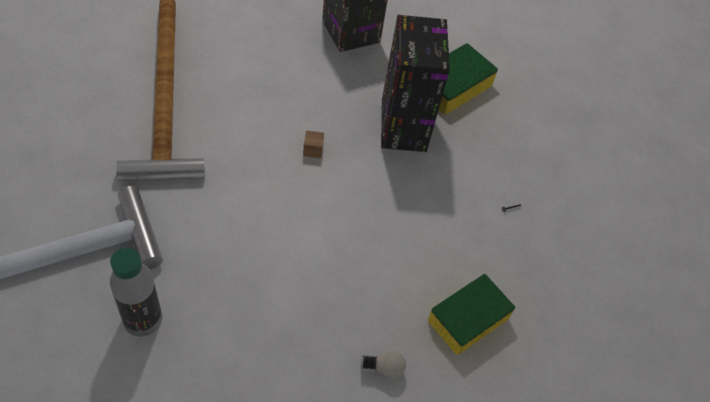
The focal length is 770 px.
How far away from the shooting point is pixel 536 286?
96.7 cm

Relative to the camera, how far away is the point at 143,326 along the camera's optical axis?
33.79 inches

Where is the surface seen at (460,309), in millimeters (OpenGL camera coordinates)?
(124, -128, -902)

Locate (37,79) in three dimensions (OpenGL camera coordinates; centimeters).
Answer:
(-44.9, 17.2, -108.2)

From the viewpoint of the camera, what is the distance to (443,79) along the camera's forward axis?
3.132 ft

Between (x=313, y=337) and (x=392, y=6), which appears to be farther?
(x=392, y=6)

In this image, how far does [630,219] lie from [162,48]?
2.300 feet

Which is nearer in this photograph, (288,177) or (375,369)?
(375,369)

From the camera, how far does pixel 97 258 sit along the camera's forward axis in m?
0.930

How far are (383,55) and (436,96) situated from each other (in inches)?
8.78

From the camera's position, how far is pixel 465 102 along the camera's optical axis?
44.57 inches

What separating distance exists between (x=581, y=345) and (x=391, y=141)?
1.196 feet

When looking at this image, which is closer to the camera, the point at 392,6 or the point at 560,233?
the point at 560,233

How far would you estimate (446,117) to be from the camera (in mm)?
1115

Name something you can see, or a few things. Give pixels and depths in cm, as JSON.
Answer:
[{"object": "hammer", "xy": [94, 240], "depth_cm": 91.7}, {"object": "block", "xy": [313, 144], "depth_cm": 103.0}, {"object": "box", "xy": [414, 82], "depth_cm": 96.0}]

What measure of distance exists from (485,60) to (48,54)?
25.16 inches

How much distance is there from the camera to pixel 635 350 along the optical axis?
0.929 m

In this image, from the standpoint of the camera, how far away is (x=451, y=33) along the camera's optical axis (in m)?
1.218
